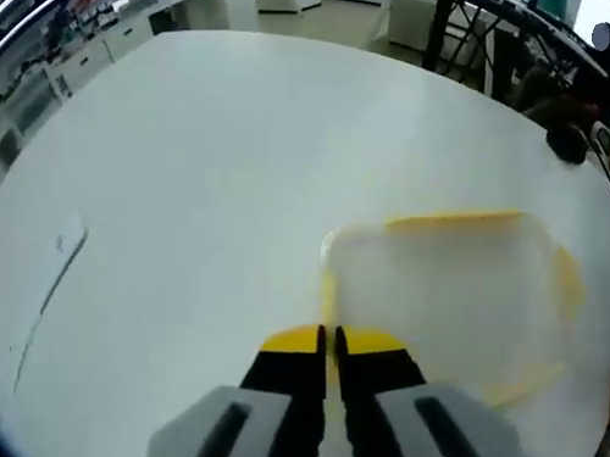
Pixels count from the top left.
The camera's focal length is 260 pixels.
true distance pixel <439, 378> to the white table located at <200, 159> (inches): 10.1
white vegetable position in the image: not in this picture
